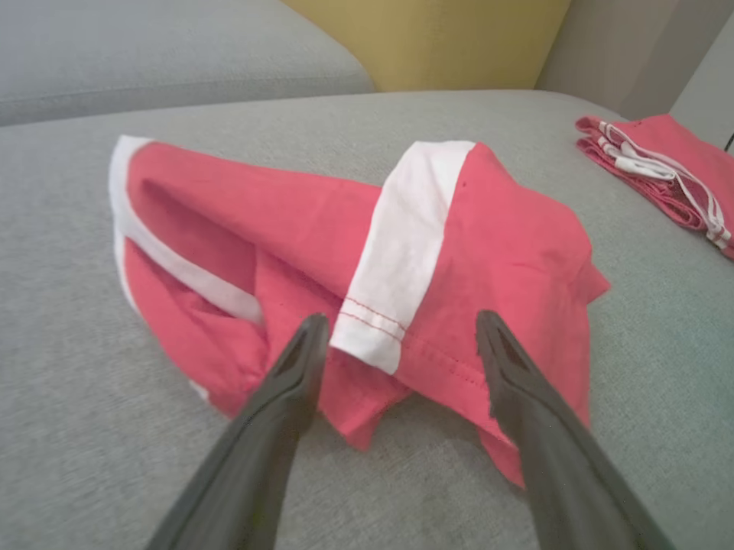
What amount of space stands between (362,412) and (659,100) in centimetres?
88.9

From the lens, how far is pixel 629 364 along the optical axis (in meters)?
0.197

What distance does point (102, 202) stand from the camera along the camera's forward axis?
221mm

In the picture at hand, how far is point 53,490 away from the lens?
12.5 centimetres

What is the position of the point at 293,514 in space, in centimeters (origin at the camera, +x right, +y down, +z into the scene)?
(-2.6, 8.5, 12.9)

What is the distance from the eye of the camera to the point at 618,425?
0.569ft

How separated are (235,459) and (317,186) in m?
0.129

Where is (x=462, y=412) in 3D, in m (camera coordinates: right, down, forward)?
(0.037, 0.053, 0.139)

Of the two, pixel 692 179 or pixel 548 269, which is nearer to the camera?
pixel 548 269

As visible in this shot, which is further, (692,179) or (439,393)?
(692,179)

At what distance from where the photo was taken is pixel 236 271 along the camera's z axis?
14.5cm

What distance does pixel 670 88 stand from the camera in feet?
2.202

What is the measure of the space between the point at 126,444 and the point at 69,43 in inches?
20.51

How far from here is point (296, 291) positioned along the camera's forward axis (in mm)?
139

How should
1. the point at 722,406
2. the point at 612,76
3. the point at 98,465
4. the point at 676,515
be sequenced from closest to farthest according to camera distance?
the point at 98,465, the point at 676,515, the point at 722,406, the point at 612,76

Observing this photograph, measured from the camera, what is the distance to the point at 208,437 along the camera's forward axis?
0.142 meters

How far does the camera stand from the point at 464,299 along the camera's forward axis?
0.483 ft

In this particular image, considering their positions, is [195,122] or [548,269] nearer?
[548,269]

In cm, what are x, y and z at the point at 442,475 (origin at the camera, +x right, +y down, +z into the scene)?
(3.0, 8.2, 14.5)

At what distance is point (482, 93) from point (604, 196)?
0.249 meters

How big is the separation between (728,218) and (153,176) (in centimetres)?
41.9

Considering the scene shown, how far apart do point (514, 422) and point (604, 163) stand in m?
0.375

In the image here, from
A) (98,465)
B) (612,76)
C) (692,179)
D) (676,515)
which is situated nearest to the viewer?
(98,465)
